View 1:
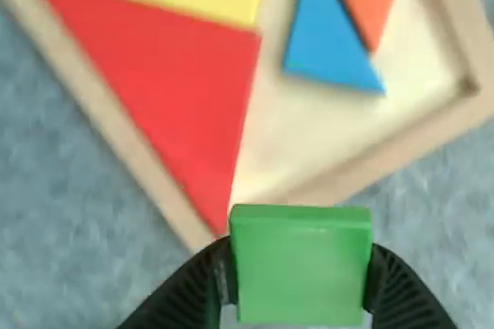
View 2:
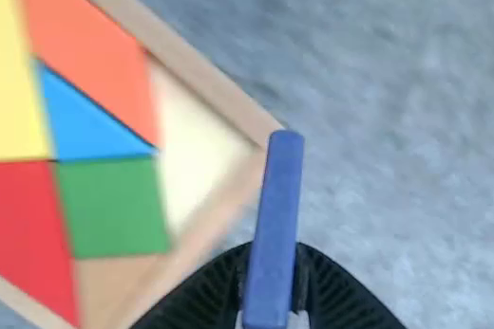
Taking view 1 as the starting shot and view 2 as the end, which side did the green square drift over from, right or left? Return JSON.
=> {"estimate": "right"}
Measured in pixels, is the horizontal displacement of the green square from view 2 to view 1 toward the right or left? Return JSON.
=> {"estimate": "right"}
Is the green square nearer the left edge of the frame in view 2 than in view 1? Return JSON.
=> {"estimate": "yes"}
